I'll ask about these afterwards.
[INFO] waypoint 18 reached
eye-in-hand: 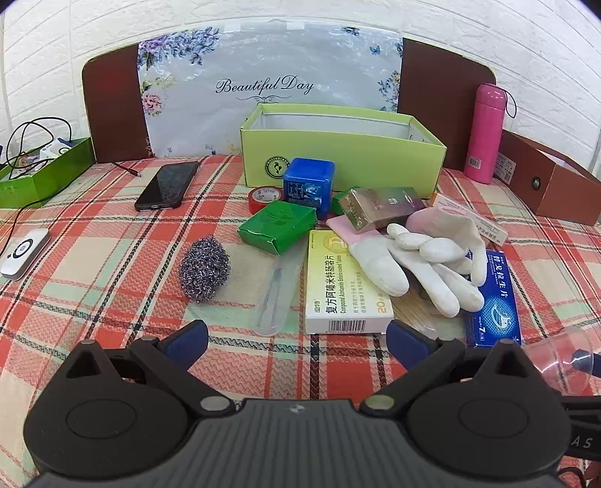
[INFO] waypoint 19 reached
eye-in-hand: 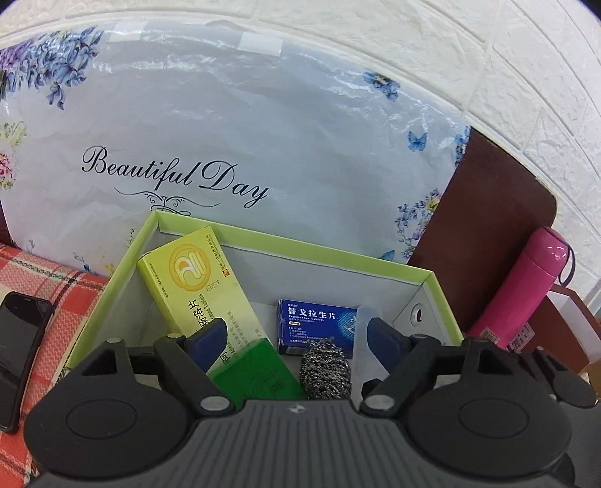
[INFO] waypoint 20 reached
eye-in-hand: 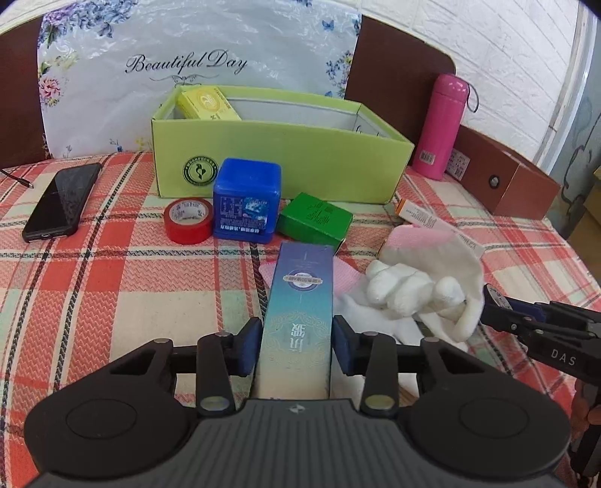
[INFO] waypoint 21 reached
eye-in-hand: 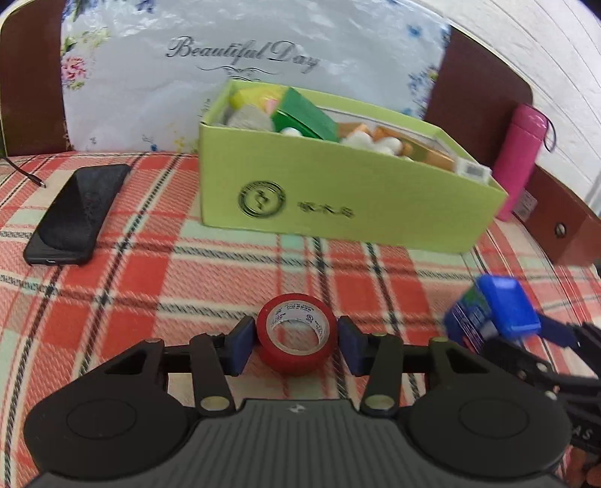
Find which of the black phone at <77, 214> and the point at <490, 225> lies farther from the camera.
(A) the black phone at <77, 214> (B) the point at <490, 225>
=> B
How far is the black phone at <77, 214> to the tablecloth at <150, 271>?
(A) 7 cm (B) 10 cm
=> B
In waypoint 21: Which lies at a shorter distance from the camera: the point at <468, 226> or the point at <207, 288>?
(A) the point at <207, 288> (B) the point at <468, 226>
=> A
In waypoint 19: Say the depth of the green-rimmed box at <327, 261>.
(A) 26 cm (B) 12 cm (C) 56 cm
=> A
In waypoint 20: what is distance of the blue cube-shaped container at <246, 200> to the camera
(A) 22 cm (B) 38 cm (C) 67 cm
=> A
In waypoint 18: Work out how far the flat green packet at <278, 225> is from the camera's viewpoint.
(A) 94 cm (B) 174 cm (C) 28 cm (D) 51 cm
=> C
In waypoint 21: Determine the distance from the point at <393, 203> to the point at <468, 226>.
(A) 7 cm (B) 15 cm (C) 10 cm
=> C
